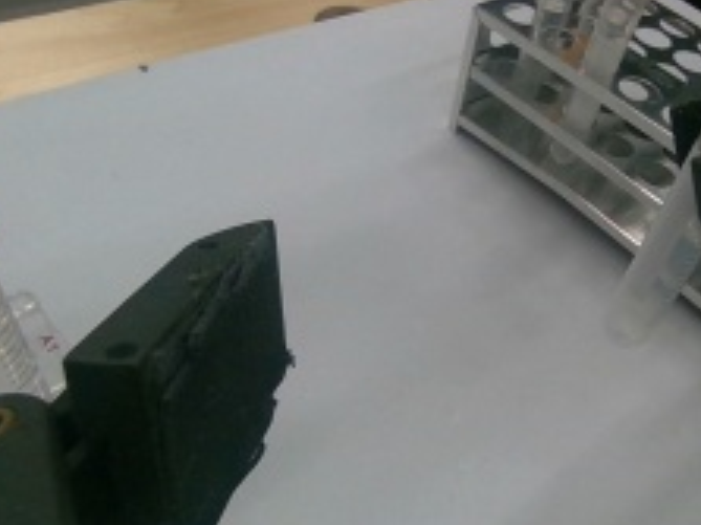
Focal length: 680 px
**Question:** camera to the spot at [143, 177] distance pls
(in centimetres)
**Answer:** 32.5cm

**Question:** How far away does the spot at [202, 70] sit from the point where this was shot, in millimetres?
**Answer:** 381mm

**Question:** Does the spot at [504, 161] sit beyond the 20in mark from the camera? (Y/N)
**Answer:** N

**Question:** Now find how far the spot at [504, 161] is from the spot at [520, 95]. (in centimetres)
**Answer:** 4.4cm

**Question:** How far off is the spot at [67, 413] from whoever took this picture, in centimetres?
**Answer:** 7.9cm

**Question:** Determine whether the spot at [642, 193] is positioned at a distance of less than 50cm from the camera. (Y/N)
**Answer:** Y

